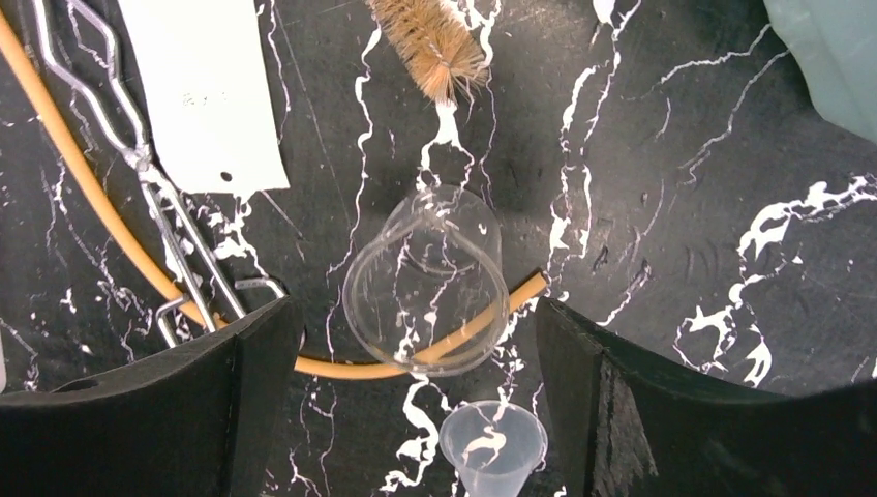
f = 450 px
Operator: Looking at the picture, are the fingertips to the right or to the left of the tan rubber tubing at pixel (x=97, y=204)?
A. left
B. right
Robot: B.
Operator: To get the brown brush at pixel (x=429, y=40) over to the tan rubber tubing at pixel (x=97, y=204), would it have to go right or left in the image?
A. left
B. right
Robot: A.
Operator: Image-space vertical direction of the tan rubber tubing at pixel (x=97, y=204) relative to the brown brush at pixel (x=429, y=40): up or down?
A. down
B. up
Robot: A.
